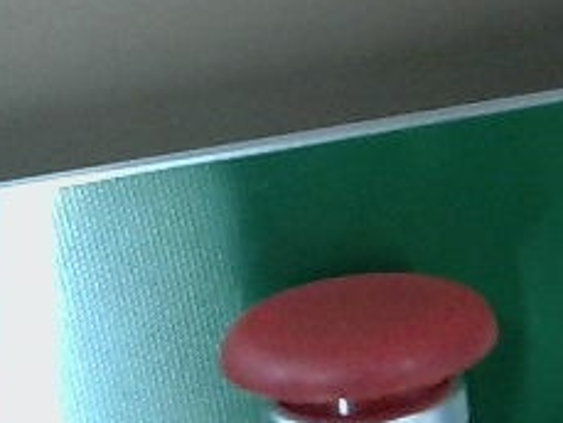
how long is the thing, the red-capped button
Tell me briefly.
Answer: That's around 1.6 in.
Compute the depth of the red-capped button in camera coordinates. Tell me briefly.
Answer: Its depth is about 6.3 in.
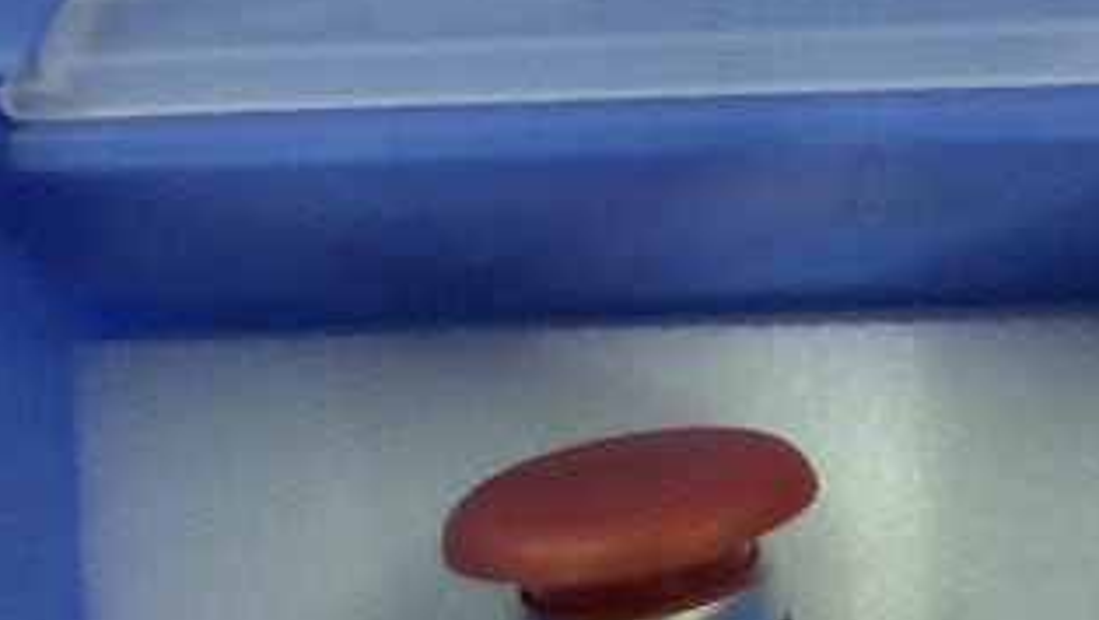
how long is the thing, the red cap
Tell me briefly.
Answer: That's around 1.5 in.
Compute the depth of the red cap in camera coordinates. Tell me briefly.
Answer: Its depth is about 6.2 in.
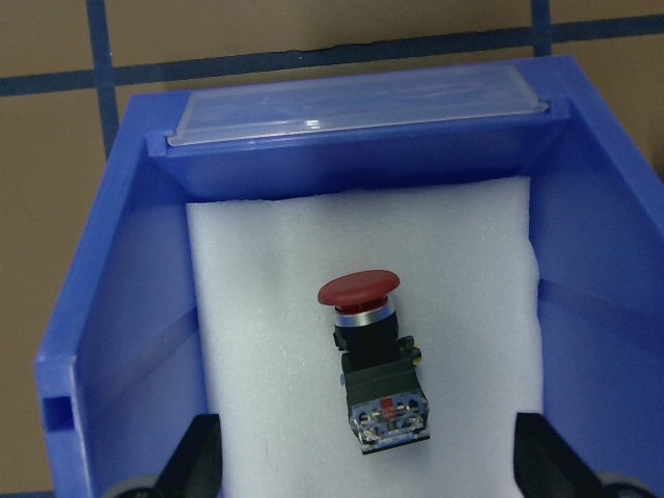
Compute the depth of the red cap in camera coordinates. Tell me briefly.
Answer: Its depth is about 8.1 in.
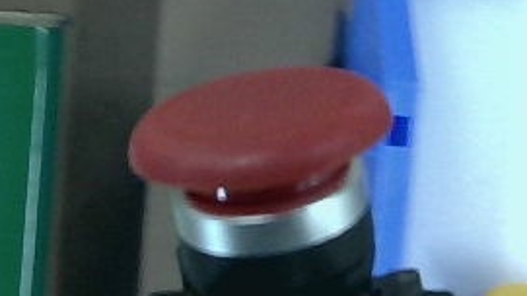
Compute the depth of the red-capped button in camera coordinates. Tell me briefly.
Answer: Its depth is about 5.4 in.
